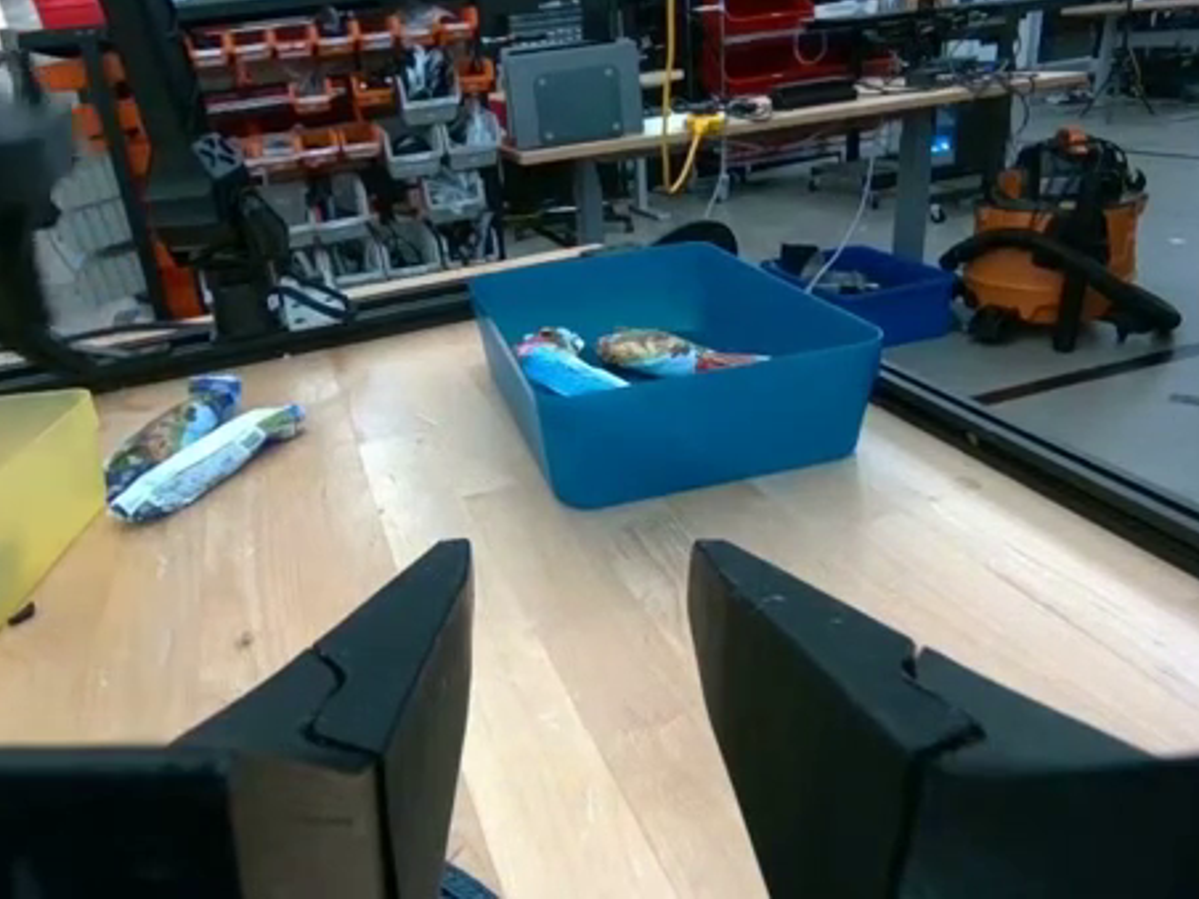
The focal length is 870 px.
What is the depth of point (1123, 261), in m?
2.366
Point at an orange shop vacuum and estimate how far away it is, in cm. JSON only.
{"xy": [1046, 258], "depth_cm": 234.6}
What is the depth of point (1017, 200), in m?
2.430
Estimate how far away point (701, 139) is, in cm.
228.1
